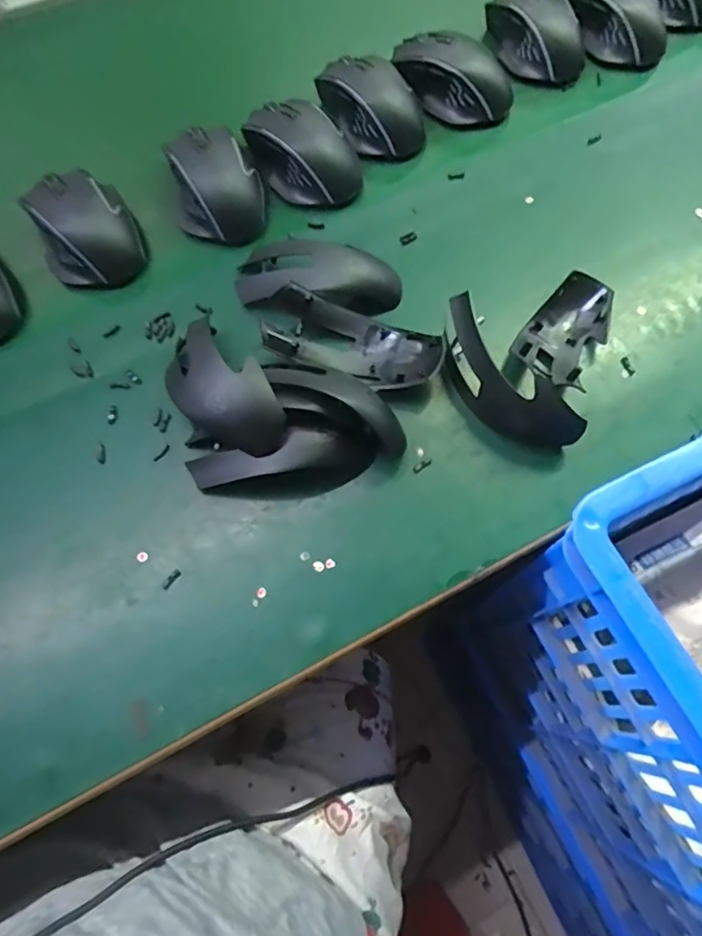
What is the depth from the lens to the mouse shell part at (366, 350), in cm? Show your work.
Opposite edges: (272, 302), (442, 363)
Real size across the line of sight ≈ 12.2 cm
Apparent size = √((442 - 272)² + (363 - 302)²) = 181 px
Focal length ≈ 560 px
Distance = focal length · real size / apparent size = 560 · 12.2 / 181 = 37.7 cm
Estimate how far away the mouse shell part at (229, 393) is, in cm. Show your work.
Opposite edges: (176, 345), (281, 445)
Real size across the line of sight ≈ 8.8 cm
Apparent size = √((281 - 176)² + (445 - 345)²) = 145 px
Distance = focal length · real size / apparent size = 560 · 8.8 / 145 = 34.0 cm
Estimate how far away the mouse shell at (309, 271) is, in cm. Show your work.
Opposite edges: (238, 270), (401, 281)
Real size across the line of sight ≈ 11.8 cm
Apparent size = √((401 - 238)² + (281 - 270)²) = 163 px
Distance = focal length · real size / apparent size = 560 · 11.8 / 163 = 40.5 cm
